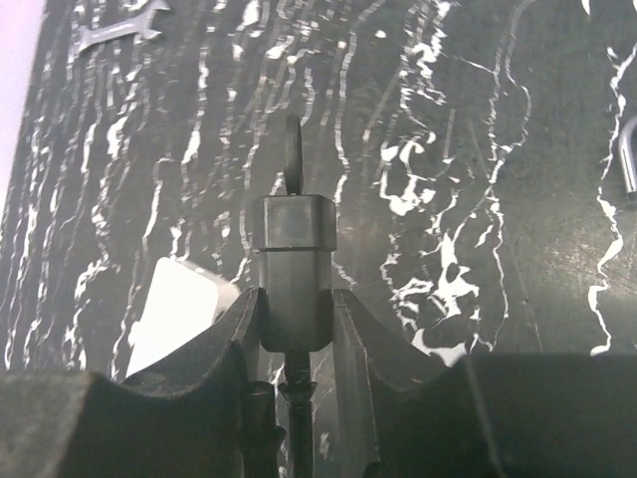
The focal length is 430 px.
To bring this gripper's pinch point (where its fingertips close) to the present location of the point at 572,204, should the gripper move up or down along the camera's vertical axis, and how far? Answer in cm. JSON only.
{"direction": "up", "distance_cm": 3.4}

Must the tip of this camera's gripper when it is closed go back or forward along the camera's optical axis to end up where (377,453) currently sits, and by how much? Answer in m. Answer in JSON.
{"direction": "back", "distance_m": 0.088}

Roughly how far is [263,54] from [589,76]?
20.8 centimetres

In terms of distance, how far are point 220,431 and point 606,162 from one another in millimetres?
187

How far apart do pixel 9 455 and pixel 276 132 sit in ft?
0.91

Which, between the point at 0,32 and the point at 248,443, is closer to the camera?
the point at 248,443

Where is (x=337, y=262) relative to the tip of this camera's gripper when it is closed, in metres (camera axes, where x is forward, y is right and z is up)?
(0.101, 0.024, 0.006)

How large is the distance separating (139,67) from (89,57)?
0.12 meters

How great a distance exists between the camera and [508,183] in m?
0.20

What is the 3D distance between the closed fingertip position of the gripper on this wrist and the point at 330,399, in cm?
11.7

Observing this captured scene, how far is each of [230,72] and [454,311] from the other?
9.49 inches

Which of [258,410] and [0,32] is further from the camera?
[0,32]

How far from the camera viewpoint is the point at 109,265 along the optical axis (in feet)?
1.28

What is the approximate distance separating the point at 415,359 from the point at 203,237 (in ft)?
0.85

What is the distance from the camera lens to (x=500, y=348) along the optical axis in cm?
19.5

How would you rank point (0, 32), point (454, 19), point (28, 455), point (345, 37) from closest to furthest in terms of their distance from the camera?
point (28, 455) → point (454, 19) → point (345, 37) → point (0, 32)

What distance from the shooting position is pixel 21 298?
49.5cm

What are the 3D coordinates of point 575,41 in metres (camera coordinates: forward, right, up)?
(0.195, 0.114, 0.088)

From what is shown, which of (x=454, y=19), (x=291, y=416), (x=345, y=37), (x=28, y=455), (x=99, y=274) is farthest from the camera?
(x=99, y=274)

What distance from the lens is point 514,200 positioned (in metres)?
0.20

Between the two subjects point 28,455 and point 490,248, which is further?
point 490,248

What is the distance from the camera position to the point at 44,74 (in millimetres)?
542

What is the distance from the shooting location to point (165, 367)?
0.08 m

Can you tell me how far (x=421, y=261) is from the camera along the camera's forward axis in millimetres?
222

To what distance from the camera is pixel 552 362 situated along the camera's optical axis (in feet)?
0.12

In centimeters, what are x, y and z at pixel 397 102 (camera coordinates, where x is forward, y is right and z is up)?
(24.2, 4.4, 7.6)

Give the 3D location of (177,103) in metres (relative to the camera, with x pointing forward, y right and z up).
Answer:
(0.363, -0.120, 0.115)
